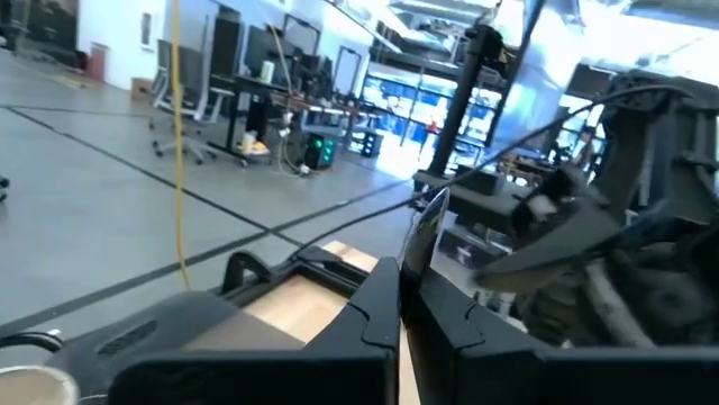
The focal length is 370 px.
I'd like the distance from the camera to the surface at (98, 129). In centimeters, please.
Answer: 381.3 cm
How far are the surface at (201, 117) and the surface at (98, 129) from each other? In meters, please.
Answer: 1.138 m
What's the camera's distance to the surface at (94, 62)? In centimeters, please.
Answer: 535.8 cm
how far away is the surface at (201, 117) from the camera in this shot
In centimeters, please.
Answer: 375.4 cm
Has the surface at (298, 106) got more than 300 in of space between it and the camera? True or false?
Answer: false
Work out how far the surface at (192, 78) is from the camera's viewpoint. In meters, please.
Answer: 3.693 m
